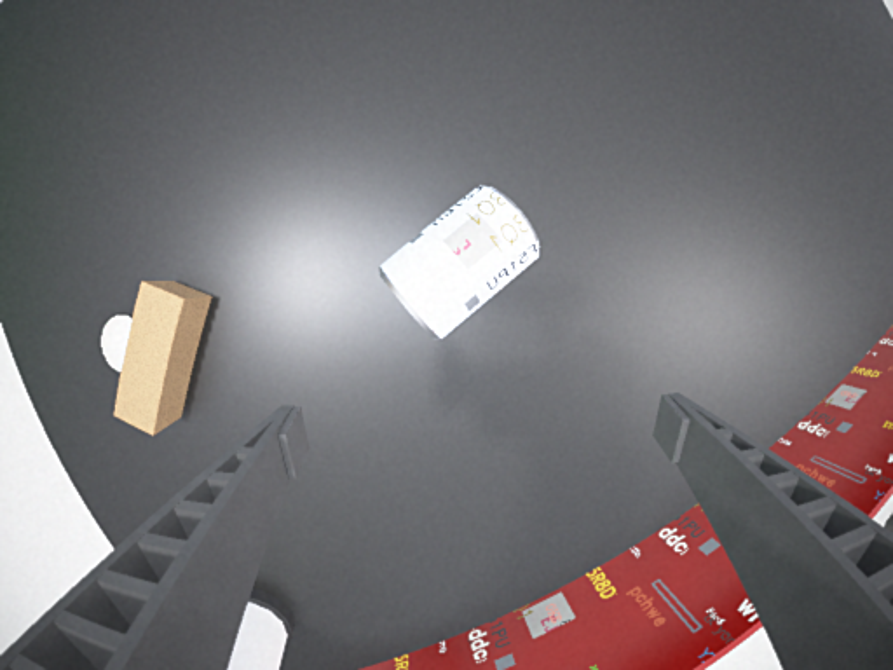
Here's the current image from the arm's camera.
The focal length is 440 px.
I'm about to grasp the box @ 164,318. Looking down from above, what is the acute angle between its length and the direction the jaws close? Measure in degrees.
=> 68
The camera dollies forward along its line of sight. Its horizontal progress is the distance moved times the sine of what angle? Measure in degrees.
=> 9
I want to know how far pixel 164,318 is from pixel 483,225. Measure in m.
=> 0.258
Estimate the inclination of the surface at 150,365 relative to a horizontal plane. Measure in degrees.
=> 0
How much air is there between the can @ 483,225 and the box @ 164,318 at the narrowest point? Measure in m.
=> 0.156
